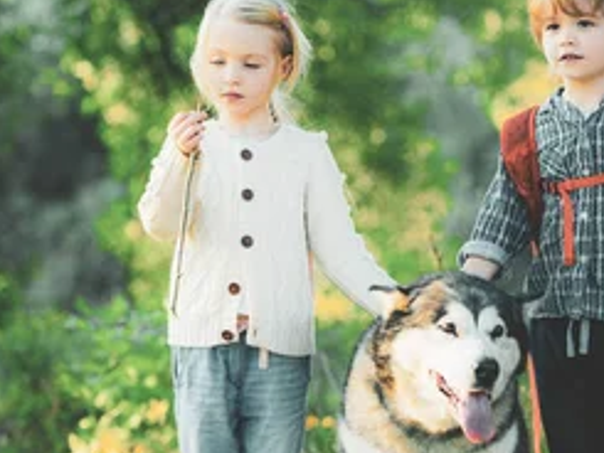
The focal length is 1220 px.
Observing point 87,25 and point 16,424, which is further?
point 87,25

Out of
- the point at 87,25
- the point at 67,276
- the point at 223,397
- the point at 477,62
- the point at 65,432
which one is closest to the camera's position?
the point at 223,397

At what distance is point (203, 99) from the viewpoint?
3549 mm

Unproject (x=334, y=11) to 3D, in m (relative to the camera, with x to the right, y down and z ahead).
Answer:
(0.29, -1.98, 11.32)

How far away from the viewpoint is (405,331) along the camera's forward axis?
314cm

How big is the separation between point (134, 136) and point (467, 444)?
13.0 meters

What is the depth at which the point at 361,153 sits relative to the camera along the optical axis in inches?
494

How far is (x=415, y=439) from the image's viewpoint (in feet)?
10.3

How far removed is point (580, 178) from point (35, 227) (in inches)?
681

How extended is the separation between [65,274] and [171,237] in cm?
1645

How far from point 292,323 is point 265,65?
2.27 feet

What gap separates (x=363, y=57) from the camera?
11.9 meters

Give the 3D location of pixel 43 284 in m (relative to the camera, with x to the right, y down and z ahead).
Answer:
(-4.09, 0.92, 19.29)

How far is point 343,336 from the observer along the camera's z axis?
6.80 m

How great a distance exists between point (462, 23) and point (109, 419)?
8.62 m

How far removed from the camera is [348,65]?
11.7 m

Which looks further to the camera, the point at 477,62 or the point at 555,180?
the point at 477,62

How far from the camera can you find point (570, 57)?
10.8ft

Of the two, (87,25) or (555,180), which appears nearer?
(555,180)

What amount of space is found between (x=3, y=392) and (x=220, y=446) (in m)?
4.52

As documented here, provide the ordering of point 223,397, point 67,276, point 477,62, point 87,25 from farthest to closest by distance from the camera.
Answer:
point 67,276 > point 477,62 > point 87,25 > point 223,397

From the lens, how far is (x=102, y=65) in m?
12.0

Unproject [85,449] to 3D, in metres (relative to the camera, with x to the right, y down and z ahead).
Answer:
(-0.87, 0.90, 4.87)
